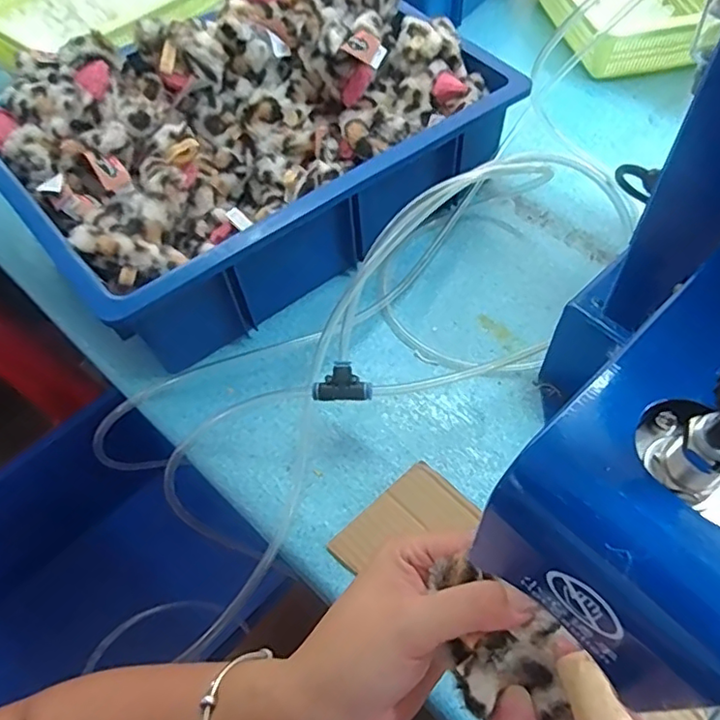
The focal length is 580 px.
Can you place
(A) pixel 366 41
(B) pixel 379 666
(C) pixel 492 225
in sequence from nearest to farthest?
(B) pixel 379 666, (A) pixel 366 41, (C) pixel 492 225

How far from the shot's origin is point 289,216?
1.599 ft

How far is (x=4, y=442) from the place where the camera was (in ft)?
5.114

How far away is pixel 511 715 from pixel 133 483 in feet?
3.934

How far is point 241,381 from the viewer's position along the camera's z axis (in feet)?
1.762

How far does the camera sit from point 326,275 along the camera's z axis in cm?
58.8

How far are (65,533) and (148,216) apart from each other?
0.938m

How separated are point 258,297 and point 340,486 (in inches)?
7.65

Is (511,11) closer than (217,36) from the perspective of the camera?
No

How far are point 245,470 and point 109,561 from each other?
3.213 feet

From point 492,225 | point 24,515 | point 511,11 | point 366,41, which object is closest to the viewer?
point 366,41

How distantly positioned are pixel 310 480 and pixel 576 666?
29.0cm

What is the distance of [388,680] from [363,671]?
0.012m

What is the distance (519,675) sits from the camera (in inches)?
9.08

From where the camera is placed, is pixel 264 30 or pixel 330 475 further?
pixel 264 30

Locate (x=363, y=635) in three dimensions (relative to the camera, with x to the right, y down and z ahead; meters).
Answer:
(0.002, 0.123, 0.250)

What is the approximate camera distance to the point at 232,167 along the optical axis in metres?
0.611

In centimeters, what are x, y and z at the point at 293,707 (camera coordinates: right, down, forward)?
(-2.9, 15.6, 25.2)

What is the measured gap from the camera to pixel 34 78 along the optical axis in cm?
57.5

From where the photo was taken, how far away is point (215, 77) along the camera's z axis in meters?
0.598

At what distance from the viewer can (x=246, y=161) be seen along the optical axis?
0.624 m

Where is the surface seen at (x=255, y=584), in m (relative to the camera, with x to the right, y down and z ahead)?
(-0.078, 0.171, 0.439)

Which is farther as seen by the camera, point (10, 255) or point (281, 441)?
point (10, 255)
